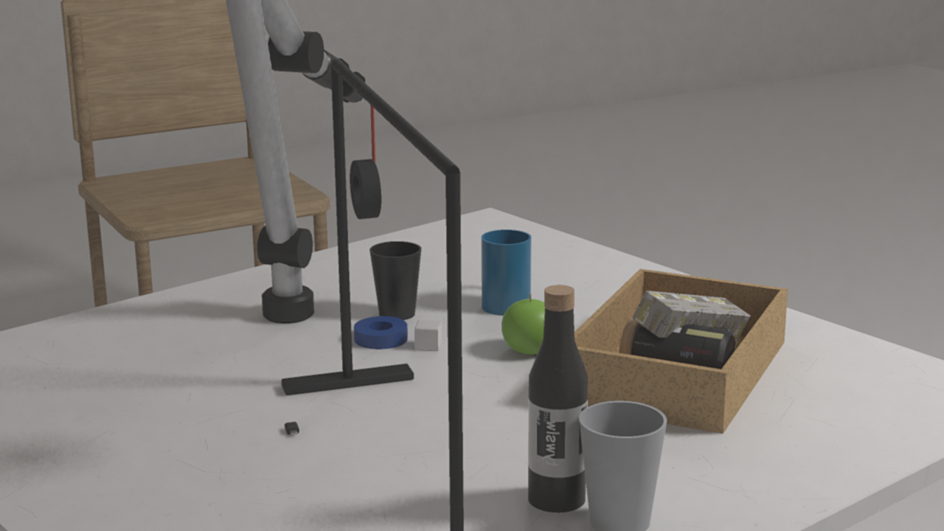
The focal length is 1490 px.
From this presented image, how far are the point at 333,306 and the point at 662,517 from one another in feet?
2.372

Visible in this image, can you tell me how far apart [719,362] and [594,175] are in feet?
10.544

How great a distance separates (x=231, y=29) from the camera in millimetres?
1842

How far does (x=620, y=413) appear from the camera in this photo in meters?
1.503

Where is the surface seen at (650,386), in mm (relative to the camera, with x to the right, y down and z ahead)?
(205, 139, 1710)

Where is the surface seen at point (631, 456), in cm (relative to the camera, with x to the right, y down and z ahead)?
(15.3, 18.4, 143.2)

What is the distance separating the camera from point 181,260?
4146mm

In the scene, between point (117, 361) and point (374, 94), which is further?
point (117, 361)

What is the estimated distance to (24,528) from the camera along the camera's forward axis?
4.908 feet

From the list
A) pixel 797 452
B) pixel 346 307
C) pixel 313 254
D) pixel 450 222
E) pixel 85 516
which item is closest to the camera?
pixel 450 222

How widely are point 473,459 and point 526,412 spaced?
13.7 centimetres

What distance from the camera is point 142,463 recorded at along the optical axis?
1.631 meters

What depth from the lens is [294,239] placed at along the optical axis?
199.2 cm

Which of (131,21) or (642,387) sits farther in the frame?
(131,21)

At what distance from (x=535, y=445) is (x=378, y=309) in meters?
0.584

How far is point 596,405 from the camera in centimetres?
149.4

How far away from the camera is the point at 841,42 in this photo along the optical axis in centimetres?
642.9
